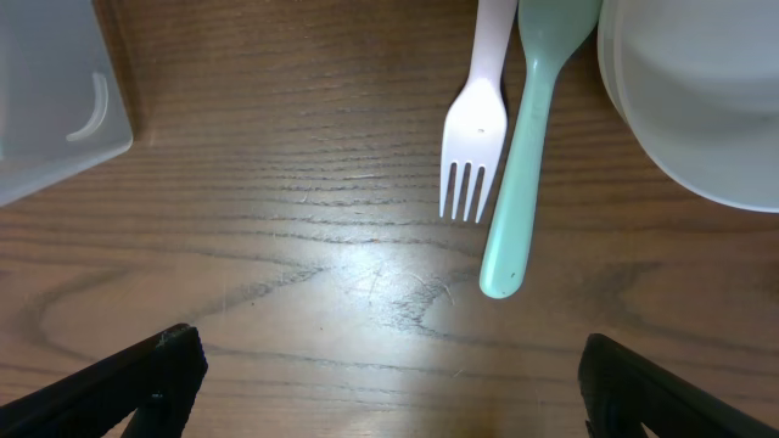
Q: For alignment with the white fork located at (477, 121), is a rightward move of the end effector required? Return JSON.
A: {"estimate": true}
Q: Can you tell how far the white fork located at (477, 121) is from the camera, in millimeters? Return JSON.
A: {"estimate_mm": 161}
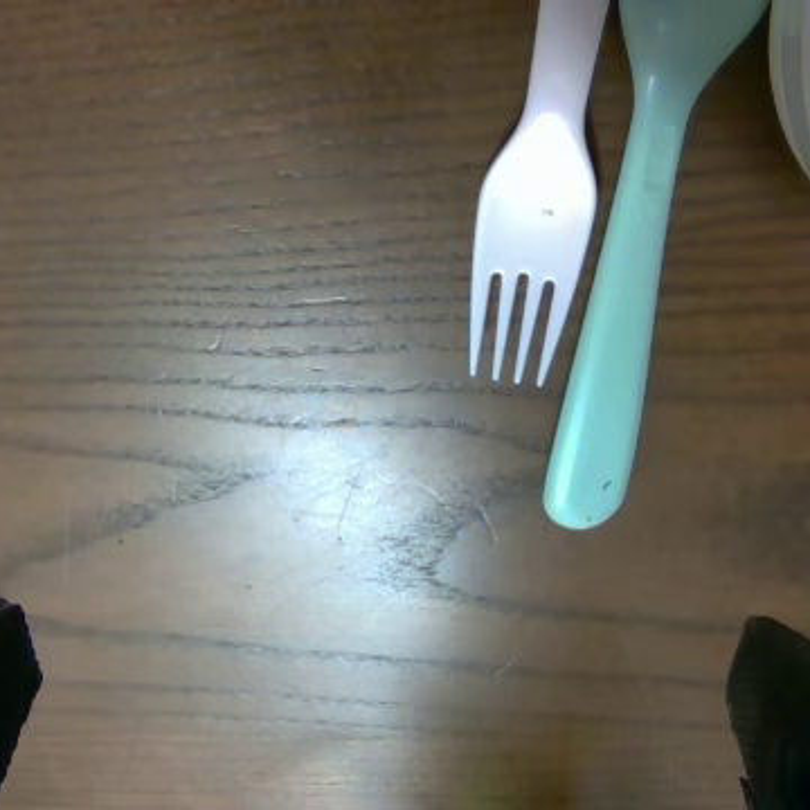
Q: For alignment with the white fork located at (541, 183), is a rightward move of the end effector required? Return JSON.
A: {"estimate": true}
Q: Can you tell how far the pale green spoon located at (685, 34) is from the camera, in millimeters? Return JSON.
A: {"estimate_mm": 144}
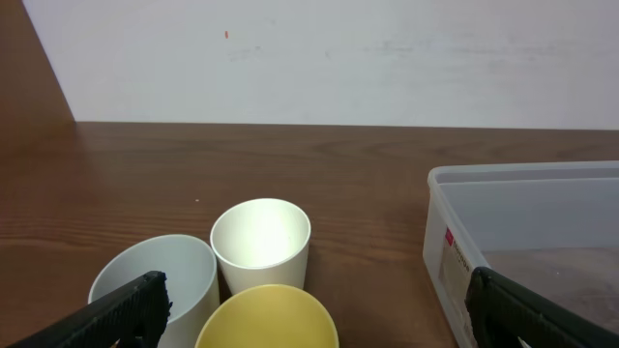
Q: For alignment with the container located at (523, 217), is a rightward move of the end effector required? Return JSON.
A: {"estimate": true}
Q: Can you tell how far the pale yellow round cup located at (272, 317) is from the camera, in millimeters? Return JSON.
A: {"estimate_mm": 204}
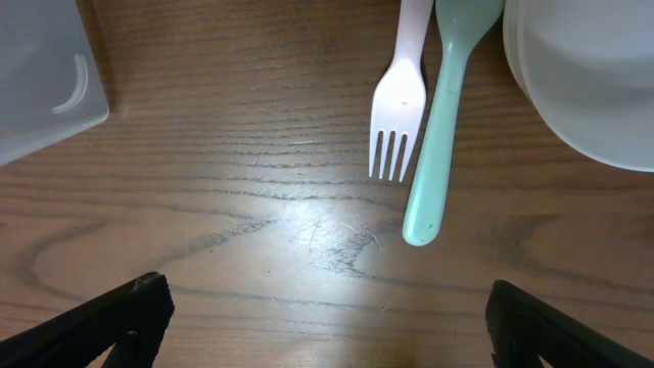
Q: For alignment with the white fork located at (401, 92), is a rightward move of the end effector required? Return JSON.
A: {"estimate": true}
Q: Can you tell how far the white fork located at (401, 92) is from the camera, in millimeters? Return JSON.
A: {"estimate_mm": 159}
